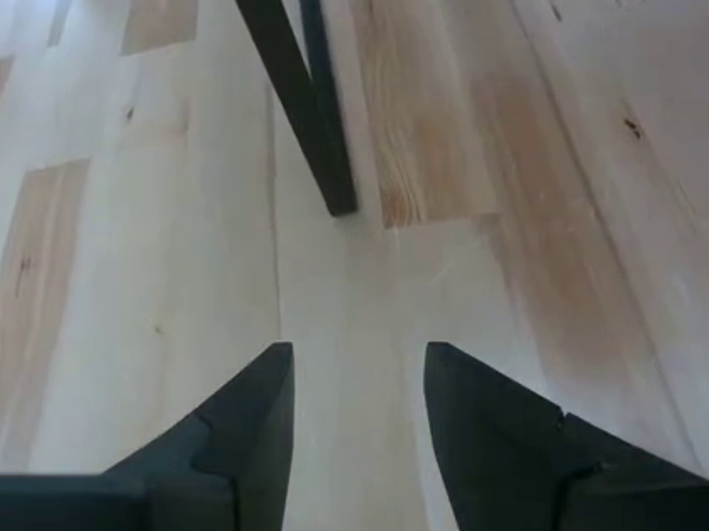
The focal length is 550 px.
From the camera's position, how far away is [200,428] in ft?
0.222

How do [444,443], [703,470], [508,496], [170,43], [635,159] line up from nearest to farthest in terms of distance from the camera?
[508,496] < [444,443] < [703,470] < [635,159] < [170,43]

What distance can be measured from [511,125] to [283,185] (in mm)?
99

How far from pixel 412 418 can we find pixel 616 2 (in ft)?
0.699

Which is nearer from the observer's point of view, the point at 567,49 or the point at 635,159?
the point at 635,159

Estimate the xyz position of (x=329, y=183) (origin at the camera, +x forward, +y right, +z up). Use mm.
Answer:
(205, -10, 30)

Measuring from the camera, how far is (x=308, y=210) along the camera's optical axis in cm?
22.9

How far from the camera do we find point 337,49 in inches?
10.83

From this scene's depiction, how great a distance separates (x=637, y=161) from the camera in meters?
0.218

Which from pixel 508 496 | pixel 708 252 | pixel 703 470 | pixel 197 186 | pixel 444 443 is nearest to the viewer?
pixel 508 496

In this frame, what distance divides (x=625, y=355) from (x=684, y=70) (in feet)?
0.428

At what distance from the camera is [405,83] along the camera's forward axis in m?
0.256

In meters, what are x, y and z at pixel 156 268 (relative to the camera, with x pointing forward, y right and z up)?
(0.226, -0.084, -0.001)

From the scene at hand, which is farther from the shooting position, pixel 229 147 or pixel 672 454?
pixel 229 147

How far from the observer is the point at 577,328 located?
189 millimetres

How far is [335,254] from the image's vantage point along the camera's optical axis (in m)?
0.217

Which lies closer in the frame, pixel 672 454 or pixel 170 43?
pixel 672 454

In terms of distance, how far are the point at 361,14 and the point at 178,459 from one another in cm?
27.3

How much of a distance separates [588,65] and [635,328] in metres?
0.122

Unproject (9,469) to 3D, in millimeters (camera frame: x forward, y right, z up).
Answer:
(191, -128, -76)

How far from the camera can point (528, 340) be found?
19.0cm

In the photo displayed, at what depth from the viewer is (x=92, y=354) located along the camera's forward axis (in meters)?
0.210

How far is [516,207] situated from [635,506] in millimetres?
175
